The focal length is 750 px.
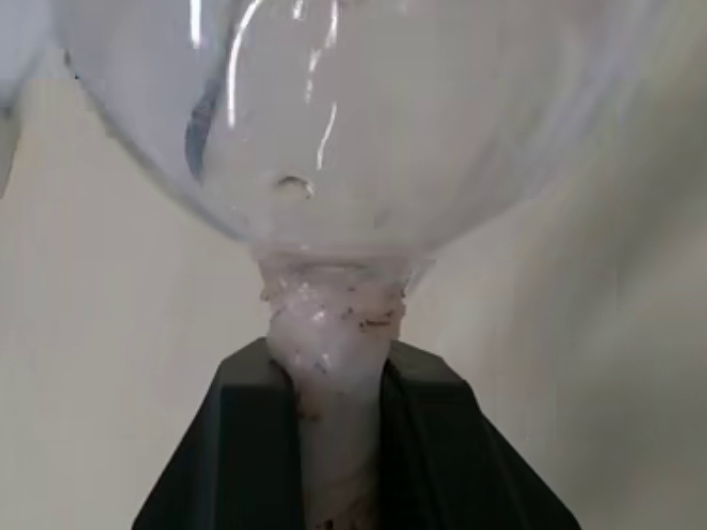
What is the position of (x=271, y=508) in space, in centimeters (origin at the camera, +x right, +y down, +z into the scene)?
(-0.7, 2.1, 6.2)

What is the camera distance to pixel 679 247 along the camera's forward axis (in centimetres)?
13.2

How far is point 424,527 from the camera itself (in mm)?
65

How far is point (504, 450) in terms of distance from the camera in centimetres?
7.3

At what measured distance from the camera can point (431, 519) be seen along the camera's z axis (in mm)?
65

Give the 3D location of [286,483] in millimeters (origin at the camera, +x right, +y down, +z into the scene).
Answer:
(-6, 19, 64)

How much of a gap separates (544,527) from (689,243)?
0.263ft

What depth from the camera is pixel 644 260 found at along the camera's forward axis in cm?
13.6

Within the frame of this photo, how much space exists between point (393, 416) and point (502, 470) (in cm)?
1.2

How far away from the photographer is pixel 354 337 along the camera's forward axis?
0.08m

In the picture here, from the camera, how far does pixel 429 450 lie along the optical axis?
2.74 inches

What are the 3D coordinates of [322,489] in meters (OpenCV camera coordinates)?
(-0.003, 0.024, 0.077)

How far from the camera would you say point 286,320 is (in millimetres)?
78

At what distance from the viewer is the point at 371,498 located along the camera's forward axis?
79 mm
